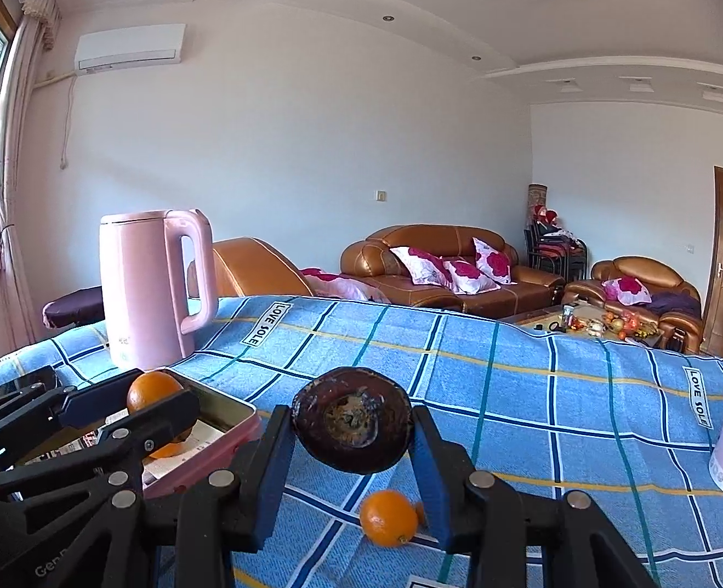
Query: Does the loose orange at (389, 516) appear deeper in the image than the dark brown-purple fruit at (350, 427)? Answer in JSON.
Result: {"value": true}
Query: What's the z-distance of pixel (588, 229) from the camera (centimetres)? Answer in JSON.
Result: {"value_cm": 338.8}
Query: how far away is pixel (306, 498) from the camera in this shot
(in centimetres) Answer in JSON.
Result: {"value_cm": 20.5}
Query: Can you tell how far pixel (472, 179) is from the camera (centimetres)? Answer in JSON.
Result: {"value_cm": 338.0}
